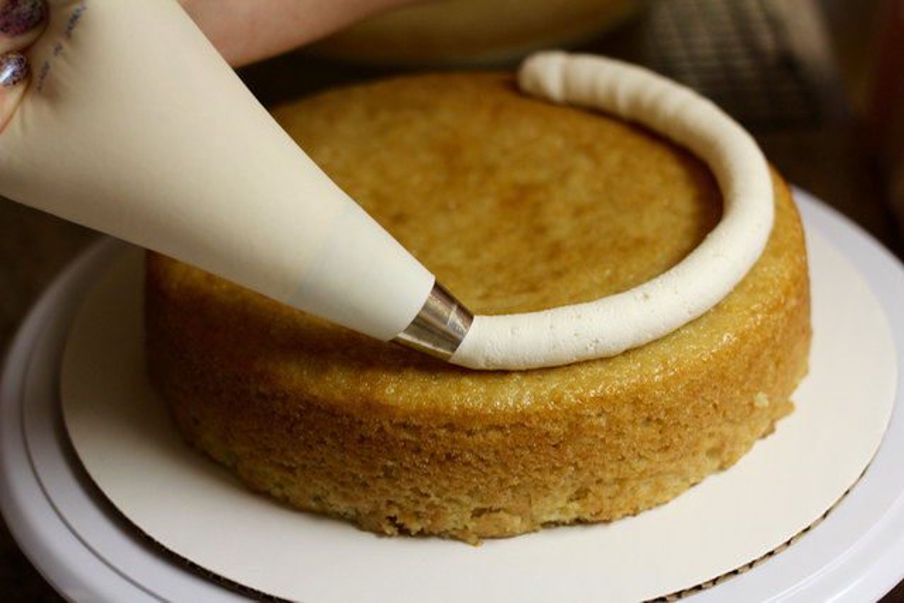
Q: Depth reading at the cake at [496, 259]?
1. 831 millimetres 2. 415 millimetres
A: 2
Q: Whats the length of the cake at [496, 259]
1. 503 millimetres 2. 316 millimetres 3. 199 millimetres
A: 3
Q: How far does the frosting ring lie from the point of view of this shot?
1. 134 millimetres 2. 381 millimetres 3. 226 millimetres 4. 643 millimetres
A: 2
